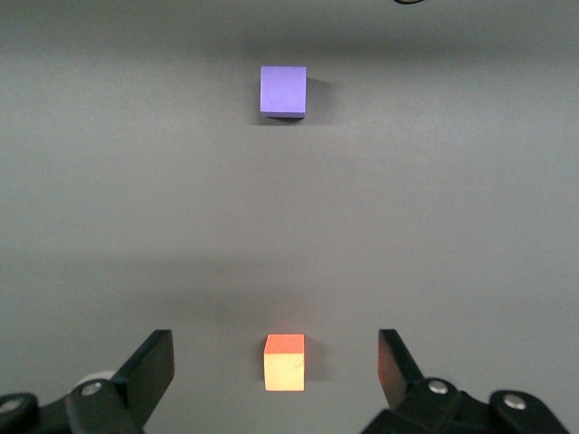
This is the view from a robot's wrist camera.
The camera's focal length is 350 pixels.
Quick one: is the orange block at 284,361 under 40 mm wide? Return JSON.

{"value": false}

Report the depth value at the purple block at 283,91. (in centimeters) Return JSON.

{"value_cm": 47.2}

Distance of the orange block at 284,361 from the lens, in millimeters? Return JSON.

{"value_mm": 534}

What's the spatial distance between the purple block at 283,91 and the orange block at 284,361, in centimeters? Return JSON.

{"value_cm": 39.5}

